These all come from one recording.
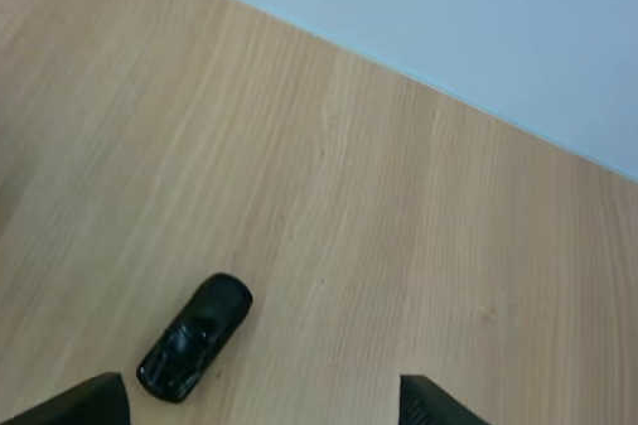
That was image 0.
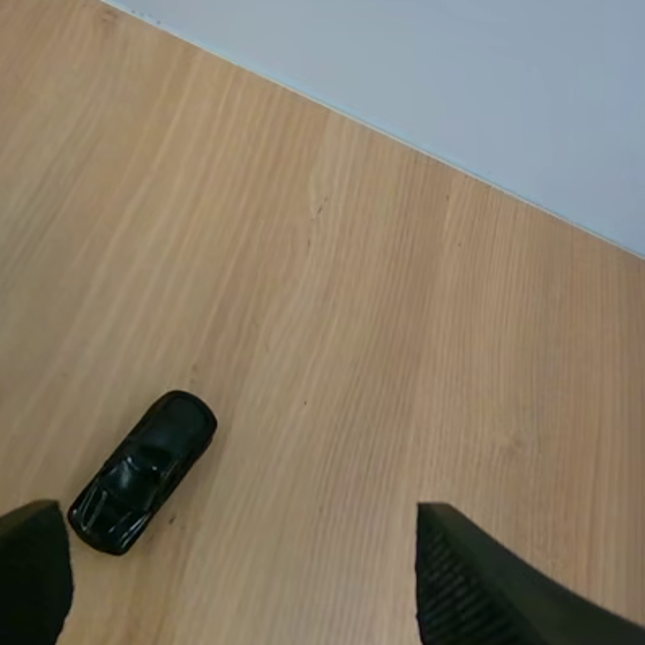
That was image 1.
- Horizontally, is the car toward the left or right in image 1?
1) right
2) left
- 2
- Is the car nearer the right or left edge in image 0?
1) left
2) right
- 1
